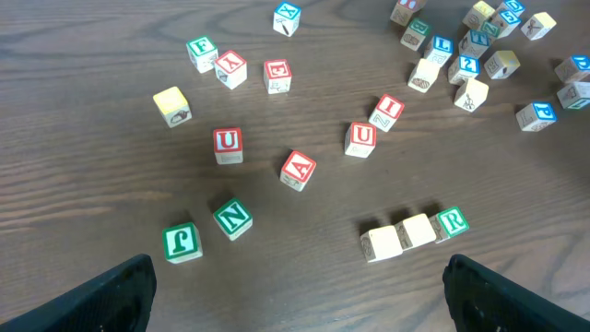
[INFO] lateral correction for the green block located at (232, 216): Left.
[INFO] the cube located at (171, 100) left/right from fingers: 144 mm to the left.
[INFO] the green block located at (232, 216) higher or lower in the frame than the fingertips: Higher.
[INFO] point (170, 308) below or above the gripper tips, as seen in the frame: Below.
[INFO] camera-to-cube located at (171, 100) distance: 341 mm.
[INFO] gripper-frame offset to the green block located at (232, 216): 63 mm to the left, 103 mm down and 174 mm forward.
